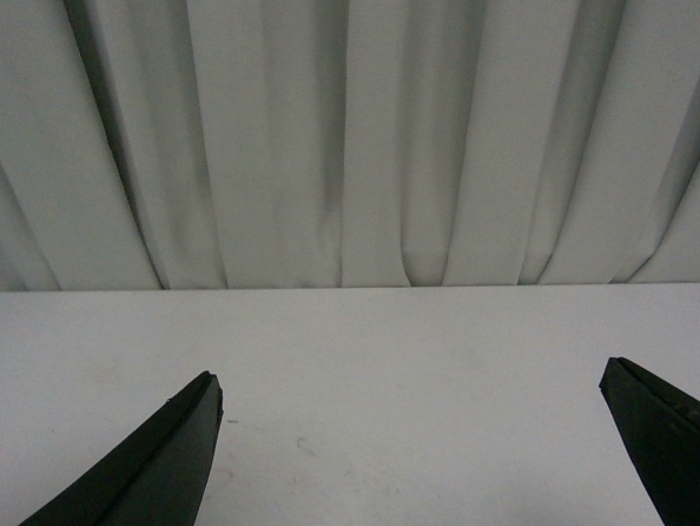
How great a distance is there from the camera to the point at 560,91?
45.2cm

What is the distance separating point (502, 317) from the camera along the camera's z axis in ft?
1.80

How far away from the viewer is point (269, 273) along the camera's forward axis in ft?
1.92

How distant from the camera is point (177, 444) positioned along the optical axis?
8.0 cm

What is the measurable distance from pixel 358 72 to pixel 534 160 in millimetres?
198

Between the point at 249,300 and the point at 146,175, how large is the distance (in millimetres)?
187

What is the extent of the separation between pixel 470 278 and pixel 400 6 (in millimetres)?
327

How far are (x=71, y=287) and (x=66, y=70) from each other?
282 millimetres

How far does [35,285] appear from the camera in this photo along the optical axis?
1.981ft

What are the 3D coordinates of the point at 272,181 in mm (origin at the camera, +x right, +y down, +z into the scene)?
(-82, -87, 501)

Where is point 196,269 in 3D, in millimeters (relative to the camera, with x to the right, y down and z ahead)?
(-191, 8, 586)

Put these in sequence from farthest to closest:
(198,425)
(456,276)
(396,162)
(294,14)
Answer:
(456,276)
(396,162)
(294,14)
(198,425)

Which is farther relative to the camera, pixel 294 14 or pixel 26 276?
pixel 26 276

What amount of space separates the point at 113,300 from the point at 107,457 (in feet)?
1.89

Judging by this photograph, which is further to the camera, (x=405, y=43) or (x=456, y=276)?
(x=456, y=276)

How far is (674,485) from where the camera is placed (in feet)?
0.26

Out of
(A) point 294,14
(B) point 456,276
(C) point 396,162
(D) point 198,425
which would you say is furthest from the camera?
(B) point 456,276

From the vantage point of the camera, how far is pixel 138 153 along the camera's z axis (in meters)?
0.48

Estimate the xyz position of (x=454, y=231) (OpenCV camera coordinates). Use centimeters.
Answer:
(12.0, -3.6, 53.9)

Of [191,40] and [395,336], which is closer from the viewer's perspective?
[191,40]

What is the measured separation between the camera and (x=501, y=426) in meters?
0.41

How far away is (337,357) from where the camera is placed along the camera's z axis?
0.49 metres

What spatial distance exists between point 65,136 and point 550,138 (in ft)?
1.61
